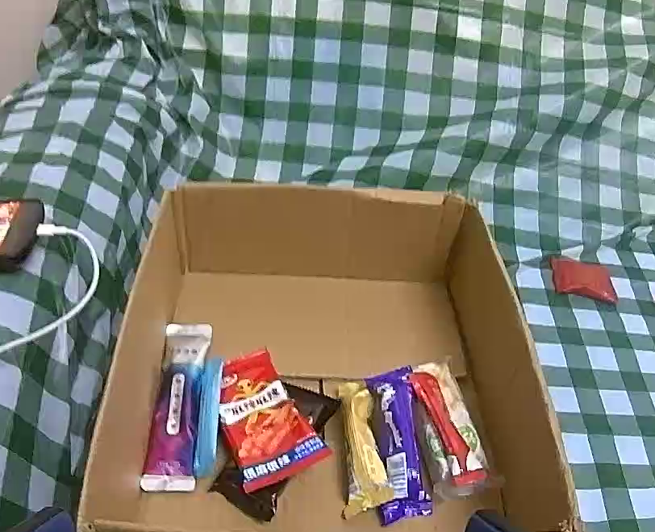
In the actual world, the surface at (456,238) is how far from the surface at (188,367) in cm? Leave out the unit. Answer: 27.3
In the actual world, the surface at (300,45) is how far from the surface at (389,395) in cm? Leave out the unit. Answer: 50.5
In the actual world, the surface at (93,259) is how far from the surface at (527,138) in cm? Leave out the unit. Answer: 52.8
